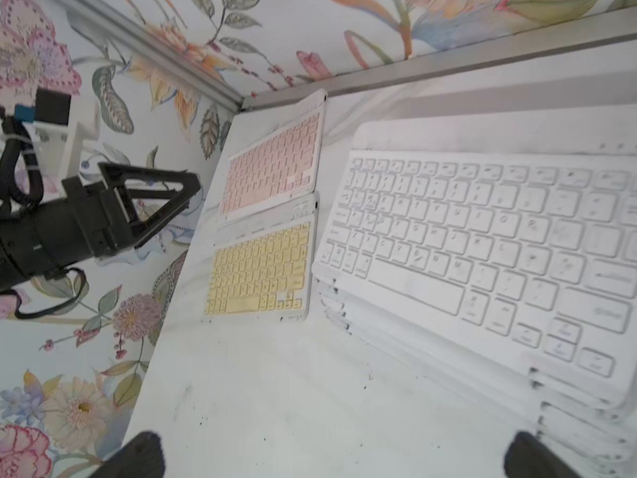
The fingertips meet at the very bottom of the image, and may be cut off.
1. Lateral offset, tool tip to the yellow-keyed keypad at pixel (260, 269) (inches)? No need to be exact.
left: 4 inches
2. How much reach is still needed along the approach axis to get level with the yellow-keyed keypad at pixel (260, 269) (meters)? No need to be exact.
0.36 meters
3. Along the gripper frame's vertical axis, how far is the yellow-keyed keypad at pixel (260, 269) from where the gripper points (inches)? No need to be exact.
down: 6 inches
